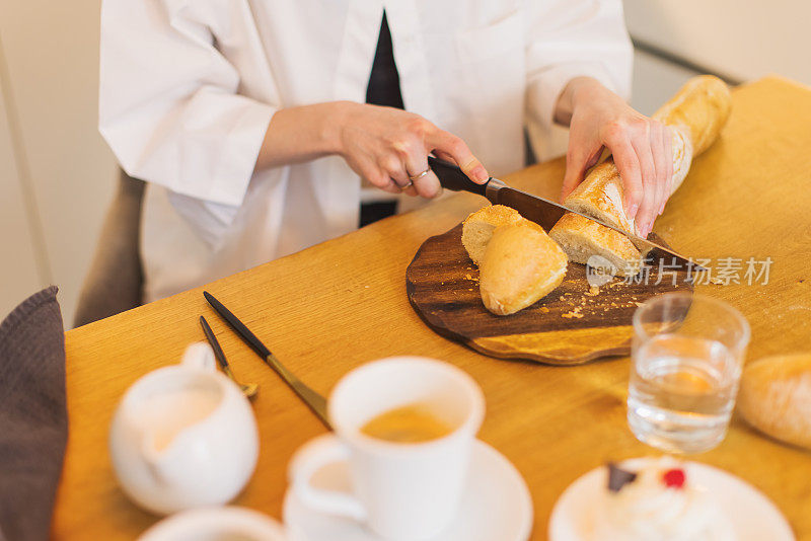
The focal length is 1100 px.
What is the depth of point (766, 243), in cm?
96.6
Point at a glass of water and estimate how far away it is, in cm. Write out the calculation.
Pixel: (684, 370)
Endpoints: (672, 451), (696, 295)
Apparent size = √((696 - 672)² + (451 - 295)²) = 158 px
Actual size ≈ 11.1 cm
Depth = focal length × actual size / apparent size = 1100 × 11.1 / 158 = 77.3 cm
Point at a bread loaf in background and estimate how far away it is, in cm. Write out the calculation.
Pixel: (606, 180)
Endpoints: (570, 257), (724, 83)
Apparent size = √((724 - 570)² + (257 - 83)²) = 232 px
Actual size ≈ 21.1 cm
Depth = focal length × actual size / apparent size = 1100 × 21.1 / 232 = 100.0 cm
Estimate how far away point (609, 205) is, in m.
0.95
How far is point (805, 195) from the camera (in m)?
1.04
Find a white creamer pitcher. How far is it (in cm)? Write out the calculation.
Pixel: (185, 436)
Endpoints: (158, 513), (211, 351)
Apparent size = √((211 - 158)² + (513 - 351)²) = 170 px
Actual size ≈ 10.8 cm
Depth = focal length × actual size / apparent size = 1100 × 10.8 / 170 = 69.9 cm
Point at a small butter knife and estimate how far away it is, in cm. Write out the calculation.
Pixel: (272, 361)
Endpoints: (204, 291), (332, 429)
Apparent size = √((332 - 204)² + (429 - 291)²) = 188 px
Actual size ≈ 14.2 cm
Depth = focal length × actual size / apparent size = 1100 × 14.2 / 188 = 83.1 cm
